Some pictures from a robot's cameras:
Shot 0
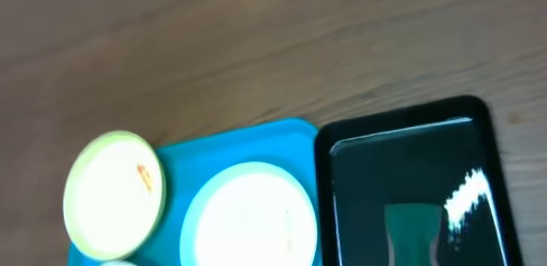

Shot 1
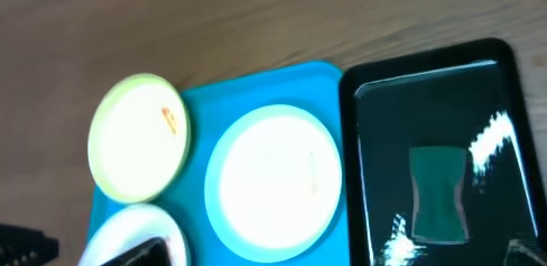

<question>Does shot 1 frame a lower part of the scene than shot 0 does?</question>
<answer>Yes</answer>
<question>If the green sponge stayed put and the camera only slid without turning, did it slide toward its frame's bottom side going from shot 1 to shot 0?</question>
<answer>No</answer>
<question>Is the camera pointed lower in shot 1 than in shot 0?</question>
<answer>Yes</answer>
